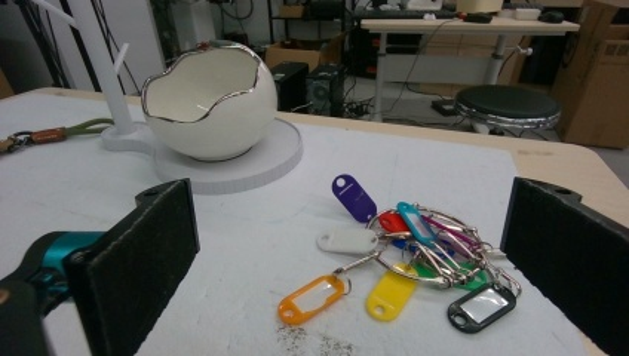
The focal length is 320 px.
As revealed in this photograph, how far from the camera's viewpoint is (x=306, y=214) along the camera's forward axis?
28.5 centimetres

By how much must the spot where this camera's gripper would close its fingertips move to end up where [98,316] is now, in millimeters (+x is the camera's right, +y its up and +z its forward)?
(-46, -17, -57)

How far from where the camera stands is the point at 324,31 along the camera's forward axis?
304.3cm

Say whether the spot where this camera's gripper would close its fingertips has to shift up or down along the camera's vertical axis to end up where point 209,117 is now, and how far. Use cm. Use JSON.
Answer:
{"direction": "up", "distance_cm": 5.9}

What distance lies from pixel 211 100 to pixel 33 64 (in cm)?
211.5

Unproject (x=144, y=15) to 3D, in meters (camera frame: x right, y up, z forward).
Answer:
(-1.103, 1.051, 2.076)

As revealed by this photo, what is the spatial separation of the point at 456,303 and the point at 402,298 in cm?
3.3

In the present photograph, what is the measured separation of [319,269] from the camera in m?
0.23

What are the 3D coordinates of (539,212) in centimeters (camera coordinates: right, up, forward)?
(5.6, -0.9, 8.0)

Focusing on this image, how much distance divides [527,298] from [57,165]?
46.9 cm

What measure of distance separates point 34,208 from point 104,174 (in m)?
0.07

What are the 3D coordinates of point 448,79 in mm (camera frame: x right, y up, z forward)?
(741, 542, 1775)

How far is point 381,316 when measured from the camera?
0.20 m

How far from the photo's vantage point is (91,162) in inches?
14.56

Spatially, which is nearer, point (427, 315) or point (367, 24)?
point (427, 315)

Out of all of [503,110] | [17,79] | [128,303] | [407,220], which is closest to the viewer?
[128,303]

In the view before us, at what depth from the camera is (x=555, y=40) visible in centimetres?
201.0

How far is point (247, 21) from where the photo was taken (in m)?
3.15

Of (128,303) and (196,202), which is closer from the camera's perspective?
(128,303)

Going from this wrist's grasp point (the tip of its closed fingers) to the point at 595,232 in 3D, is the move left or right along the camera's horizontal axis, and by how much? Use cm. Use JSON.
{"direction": "right", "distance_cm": 4.9}

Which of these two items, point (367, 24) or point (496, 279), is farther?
point (367, 24)

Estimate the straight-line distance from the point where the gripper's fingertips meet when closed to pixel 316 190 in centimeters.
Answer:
20.3

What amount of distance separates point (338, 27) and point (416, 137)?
2859mm

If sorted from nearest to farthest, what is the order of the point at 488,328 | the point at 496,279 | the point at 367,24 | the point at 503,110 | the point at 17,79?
the point at 488,328 → the point at 496,279 → the point at 503,110 → the point at 367,24 → the point at 17,79

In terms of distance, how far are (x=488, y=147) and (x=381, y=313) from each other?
27.7 centimetres

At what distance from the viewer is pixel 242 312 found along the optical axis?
0.20 m

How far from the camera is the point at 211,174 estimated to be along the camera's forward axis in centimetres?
31.7
